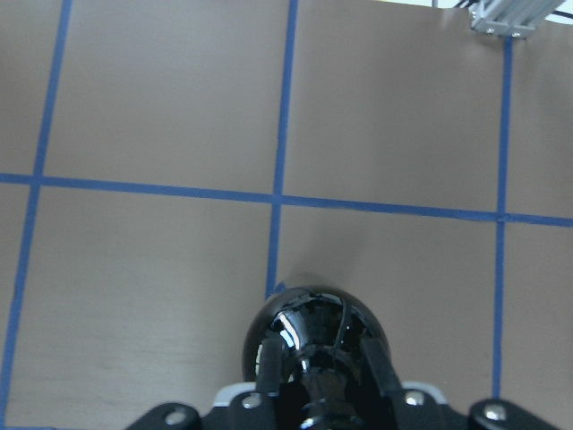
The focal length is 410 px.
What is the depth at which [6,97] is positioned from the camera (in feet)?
1.45

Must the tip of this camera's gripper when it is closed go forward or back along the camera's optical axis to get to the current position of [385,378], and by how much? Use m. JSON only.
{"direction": "back", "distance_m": 0.033}

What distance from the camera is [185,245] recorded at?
44.4 cm

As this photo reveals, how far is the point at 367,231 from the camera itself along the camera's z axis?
0.47 metres

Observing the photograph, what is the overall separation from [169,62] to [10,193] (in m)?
0.22

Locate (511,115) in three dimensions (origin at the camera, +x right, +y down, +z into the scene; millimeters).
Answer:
(267, -119, 498)

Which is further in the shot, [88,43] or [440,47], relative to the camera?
[440,47]

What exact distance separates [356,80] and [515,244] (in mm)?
265

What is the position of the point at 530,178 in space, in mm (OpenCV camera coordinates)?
(285, -42, 491)

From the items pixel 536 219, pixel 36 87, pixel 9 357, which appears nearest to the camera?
pixel 9 357

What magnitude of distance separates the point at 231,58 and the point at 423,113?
231mm

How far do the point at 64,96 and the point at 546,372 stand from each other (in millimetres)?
617

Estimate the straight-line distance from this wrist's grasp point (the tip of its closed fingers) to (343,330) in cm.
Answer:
2.3

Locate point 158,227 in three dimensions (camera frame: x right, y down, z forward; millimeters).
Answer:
(-141, 14, 443)

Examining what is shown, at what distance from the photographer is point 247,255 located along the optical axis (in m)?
0.45

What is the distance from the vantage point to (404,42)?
0.49 m

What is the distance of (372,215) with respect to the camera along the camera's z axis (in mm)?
468

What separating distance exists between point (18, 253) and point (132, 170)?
142 mm

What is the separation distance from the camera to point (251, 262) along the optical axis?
17.59 inches

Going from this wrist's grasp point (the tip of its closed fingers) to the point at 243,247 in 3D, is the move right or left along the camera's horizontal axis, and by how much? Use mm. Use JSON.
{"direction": "left", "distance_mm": 62}

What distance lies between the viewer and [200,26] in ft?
1.55

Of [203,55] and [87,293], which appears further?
[203,55]

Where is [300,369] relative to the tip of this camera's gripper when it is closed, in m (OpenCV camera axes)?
(-0.008, -0.001, -0.008)

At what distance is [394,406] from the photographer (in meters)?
0.11

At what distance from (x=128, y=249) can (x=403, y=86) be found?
36.2cm

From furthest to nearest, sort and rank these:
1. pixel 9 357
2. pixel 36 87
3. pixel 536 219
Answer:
1. pixel 536 219
2. pixel 36 87
3. pixel 9 357

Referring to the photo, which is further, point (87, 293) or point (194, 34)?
point (194, 34)
